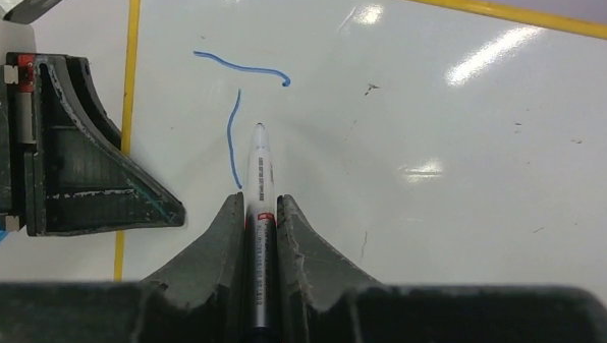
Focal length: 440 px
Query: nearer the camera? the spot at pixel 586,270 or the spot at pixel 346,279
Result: spot at pixel 346,279
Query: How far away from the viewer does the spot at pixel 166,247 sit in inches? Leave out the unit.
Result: 11.4
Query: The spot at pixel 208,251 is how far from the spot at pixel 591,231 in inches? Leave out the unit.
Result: 7.2
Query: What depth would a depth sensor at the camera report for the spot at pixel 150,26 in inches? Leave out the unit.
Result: 9.3
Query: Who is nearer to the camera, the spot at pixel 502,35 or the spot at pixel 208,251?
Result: spot at pixel 208,251
